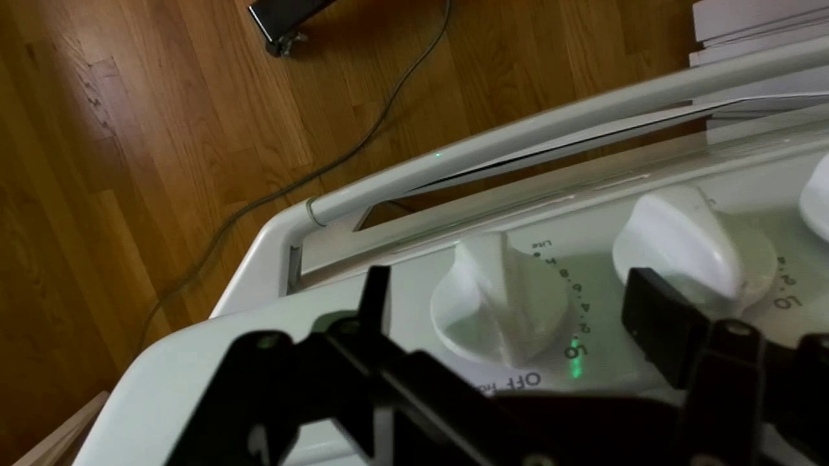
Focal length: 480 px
Question: How much jaw opening does the knob at (499, 298) require, in centimeters? A rough figure will do.
Answer: About 5 centimeters.

Question: What's the depth of the knob at (499, 298) in this frame, in centimeters? A rough figure will do.
Answer: About 16 centimeters.

